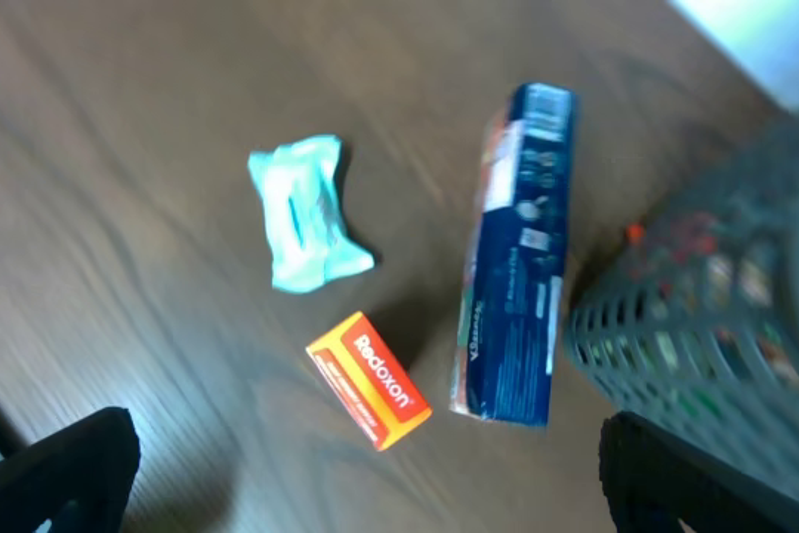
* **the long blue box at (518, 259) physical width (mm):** 72
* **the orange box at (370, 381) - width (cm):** 3.8
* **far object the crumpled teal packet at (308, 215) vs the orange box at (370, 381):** crumpled teal packet
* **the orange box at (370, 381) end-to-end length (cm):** 6.8
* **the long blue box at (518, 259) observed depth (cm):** 35.9
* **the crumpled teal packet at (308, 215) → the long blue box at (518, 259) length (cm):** 16.5
